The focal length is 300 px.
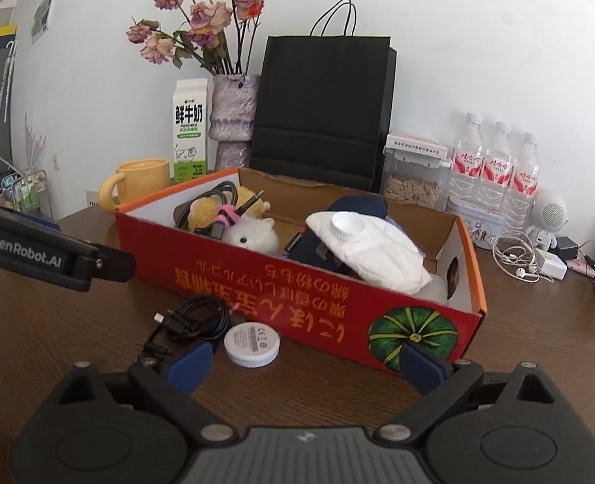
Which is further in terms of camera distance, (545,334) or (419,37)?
(419,37)

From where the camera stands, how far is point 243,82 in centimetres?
54.7

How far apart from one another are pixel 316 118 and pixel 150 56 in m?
0.370

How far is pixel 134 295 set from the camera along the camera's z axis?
0.849 ft

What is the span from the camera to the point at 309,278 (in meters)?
0.194

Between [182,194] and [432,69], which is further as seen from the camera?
[432,69]

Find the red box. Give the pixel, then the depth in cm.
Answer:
(307, 296), 20.1 cm

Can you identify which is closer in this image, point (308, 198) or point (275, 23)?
point (308, 198)

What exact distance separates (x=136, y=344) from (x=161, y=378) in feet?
0.527

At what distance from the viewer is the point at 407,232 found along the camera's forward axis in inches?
14.94

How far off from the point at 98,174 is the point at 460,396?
1363 millimetres

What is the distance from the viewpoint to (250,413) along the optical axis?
6.40 inches

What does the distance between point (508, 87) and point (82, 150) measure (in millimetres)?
1503

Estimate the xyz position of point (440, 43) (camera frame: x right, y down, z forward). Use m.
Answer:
(0.278, -0.410, 0.464)

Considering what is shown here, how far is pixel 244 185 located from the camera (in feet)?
1.502

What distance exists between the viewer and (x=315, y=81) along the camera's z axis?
50.6cm

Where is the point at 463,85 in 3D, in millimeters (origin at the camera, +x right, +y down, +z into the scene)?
(321, -319, 477)

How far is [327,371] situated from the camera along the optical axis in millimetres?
199

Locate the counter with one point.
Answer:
(62, 345)
